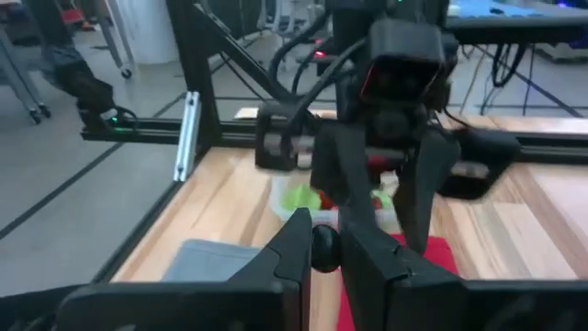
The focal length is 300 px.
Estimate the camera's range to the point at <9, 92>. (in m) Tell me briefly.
Looks like 3.315 metres.
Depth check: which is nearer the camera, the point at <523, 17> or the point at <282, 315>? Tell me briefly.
The point at <282, 315>.
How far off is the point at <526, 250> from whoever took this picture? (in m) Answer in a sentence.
I'd say 0.336 metres.
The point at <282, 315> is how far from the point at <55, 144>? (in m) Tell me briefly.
approx 2.961 metres
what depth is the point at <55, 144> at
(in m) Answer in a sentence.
That's 2.316 metres.
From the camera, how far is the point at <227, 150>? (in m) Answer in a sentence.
It's 0.546 metres away.
